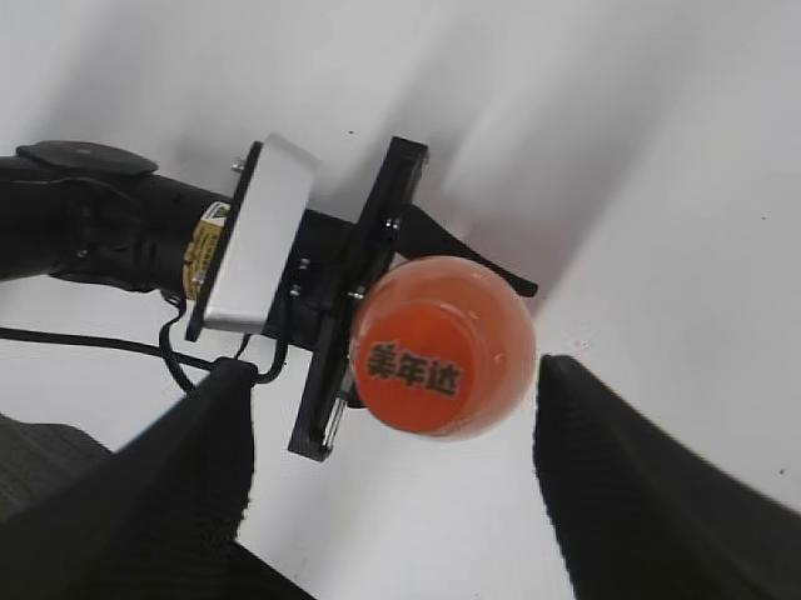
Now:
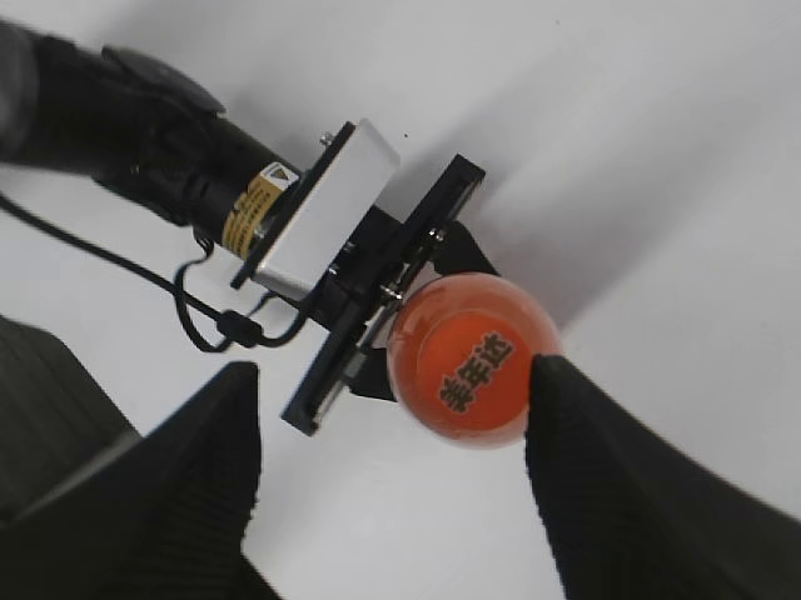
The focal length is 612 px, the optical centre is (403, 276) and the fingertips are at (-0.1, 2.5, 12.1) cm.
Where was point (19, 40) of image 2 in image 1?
out of view
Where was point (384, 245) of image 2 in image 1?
[342, 251]
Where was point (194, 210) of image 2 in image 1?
[151, 273]
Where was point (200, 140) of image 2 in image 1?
[130, 205]
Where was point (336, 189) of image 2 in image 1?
[260, 214]
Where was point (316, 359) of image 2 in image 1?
[306, 383]
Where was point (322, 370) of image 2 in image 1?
[316, 392]
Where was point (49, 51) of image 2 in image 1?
out of view
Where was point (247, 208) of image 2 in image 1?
[197, 256]
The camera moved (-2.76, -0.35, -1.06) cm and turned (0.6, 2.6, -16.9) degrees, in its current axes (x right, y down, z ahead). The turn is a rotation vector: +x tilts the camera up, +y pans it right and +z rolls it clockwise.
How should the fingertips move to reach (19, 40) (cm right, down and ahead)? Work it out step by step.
Same point in image 1: out of view, so can't triangulate
Estimated depth ~ 23.1 cm
Right of the camera = (x - centre x) * depth / focal length = (19 - 403) * 23.1 / 612 = -14.5 cm
Down from the camera = (y - centre y) * depth / focal length = (40 - 276) * 23.1 / 612 = -8.9 cm
Offset = (right, down, depth) - fingertips = (-14.5, -8.9, 23.1) - (-0.1, 2.5, 12.1) = (-14.4, -11.4, 11.0) cm
Between the fingers? no
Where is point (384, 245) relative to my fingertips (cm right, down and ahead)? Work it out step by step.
Same point in image 1: (342, 251)
Lens distortion: small
With the camera's turn undone = (342, 251) rotated by (-0.6, -2.6, 16.9) degrees = (323, 236)
Disparity in x = 323 - 384 = -61 px
Pixels from centre = 323 - 403 = -80 px
Depth = (focal length * move right - pixels from centre * move ahead) / disparity = (612 * (-2.76) - (-80) * (-1.06)) / (-61) = (-1689.12 - 84.8) / (-61) = -1773.92 / (-61) = 29.1 cm
Right of the camera = (x - centre x) * depth / focal length = (384 - 403) * 29.1 / 612 = -0.9 cm
Down from the camera = (y - centre y) * depth / focal length = (245 - 276) * 29.1 / 612 = -1.5 cm
Offset = (right, down, depth) - fingertips = (-0.9, -1.5, 29.1) - (-0.1, 2.5, 12.1) = (-0.8, -4.0, 17.0) cm
Between the fingers? no
